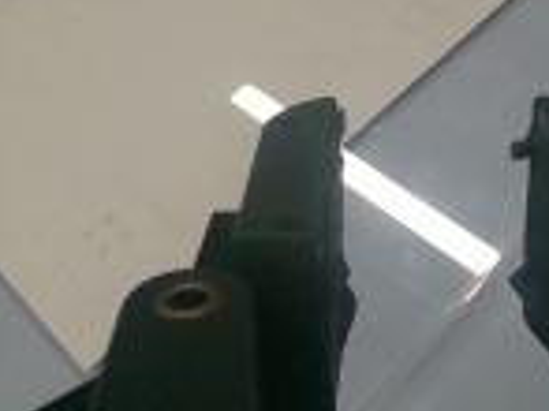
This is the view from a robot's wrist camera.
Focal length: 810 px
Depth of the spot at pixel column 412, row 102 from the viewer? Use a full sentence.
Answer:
In this image, the depth of the spot at pixel column 412, row 102 is roughly 20.2 cm.
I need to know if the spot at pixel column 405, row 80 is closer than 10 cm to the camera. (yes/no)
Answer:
no
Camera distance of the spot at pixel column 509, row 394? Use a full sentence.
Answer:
The spot at pixel column 509, row 394 lies at roughly 15.9 cm from the camera.
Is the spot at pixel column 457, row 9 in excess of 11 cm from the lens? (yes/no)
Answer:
yes
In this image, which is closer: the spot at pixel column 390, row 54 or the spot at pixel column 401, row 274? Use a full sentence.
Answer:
Of the spot at pixel column 390, row 54 and the spot at pixel column 401, row 274, the lower depth value goes to the spot at pixel column 401, row 274.
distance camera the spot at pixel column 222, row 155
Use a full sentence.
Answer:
The range from the camera to the spot at pixel column 222, row 155 is 20.3 cm.
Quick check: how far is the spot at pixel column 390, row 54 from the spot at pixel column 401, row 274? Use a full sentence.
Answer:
The direct distance between the spot at pixel column 390, row 54 and the spot at pixel column 401, row 274 works out to 6.5 cm.
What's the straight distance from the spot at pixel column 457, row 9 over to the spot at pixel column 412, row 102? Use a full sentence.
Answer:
A string stretched from the spot at pixel column 457, row 9 to the spot at pixel column 412, row 102 would measure 3.5 cm.
